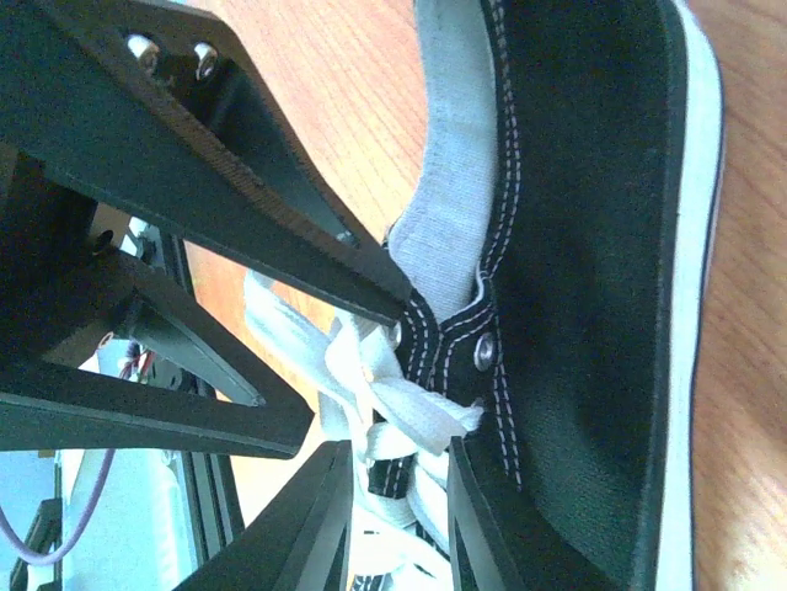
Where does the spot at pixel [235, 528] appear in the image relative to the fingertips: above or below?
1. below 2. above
1
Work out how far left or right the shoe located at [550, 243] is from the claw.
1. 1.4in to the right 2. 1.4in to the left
1
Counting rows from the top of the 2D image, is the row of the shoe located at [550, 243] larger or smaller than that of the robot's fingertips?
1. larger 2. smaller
2
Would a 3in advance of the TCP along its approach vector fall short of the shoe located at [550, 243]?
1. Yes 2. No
2
